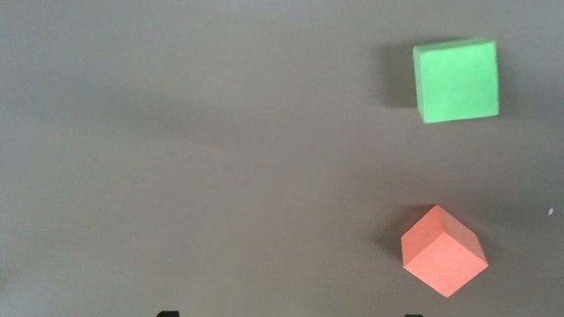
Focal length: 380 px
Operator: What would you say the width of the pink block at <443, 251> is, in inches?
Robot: 3.2 inches
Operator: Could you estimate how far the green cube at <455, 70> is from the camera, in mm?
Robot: 305 millimeters
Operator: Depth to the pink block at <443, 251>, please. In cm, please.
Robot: 38.4 centimeters
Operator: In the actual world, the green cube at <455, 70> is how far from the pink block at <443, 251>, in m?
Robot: 0.178 meters
